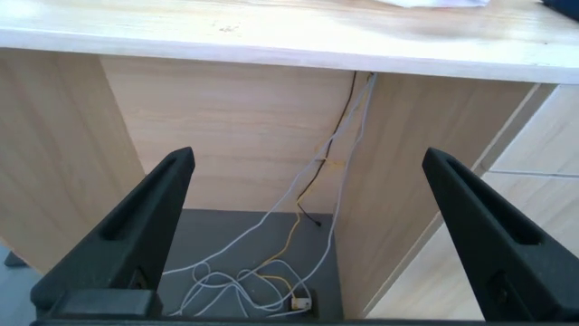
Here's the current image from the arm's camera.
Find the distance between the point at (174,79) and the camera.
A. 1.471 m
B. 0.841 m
B

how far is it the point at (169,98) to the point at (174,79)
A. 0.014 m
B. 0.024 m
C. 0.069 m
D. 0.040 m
C

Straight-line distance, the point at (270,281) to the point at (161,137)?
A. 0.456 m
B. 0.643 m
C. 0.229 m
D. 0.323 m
B

